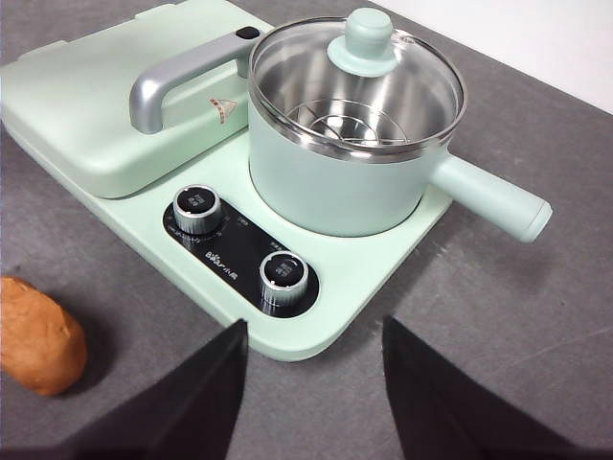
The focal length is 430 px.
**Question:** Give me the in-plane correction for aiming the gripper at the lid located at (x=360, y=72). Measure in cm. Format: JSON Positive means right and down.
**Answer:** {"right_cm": 3.0, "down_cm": -6.5}

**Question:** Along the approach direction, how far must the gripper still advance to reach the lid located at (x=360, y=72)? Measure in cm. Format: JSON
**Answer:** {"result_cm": 20.2}

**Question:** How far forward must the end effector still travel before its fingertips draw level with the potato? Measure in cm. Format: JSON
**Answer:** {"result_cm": 12.2}

